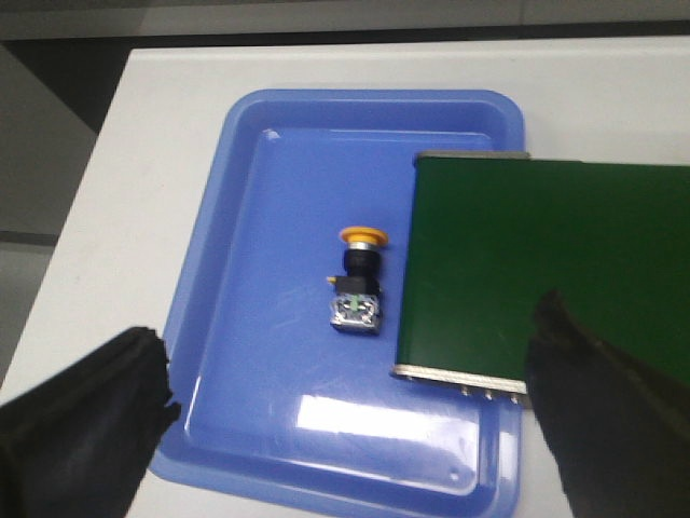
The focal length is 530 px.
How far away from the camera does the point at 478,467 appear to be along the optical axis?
345 millimetres

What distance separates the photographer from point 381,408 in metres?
0.373

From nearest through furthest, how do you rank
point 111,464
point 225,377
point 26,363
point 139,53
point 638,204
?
point 111,464 < point 638,204 < point 225,377 < point 26,363 < point 139,53

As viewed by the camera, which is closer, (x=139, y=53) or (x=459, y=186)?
(x=459, y=186)

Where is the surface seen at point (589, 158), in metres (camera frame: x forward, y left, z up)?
(0.429, -0.196, 0.062)

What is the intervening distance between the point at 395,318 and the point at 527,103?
8.86 inches

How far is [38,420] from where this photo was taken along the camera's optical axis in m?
0.065

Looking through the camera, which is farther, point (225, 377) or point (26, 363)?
point (26, 363)

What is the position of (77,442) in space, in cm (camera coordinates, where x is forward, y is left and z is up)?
(7.2, 3.6, -2.8)

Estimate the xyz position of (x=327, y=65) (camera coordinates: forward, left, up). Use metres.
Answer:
(0.525, 0.018, 0.168)

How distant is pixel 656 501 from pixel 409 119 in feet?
1.358

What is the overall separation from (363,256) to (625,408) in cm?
32.0

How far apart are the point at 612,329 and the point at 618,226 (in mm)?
67

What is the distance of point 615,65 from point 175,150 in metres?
0.408

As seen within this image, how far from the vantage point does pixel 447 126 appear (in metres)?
0.458

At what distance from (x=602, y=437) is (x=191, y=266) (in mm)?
376

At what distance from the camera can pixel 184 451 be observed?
0.377m

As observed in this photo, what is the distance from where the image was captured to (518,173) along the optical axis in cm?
36.2

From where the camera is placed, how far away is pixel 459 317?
327 mm

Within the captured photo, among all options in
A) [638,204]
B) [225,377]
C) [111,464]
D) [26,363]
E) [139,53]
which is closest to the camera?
[111,464]

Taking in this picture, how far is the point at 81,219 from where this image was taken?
49.9 centimetres

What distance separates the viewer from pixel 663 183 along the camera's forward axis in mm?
339

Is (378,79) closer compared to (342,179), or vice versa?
(342,179)
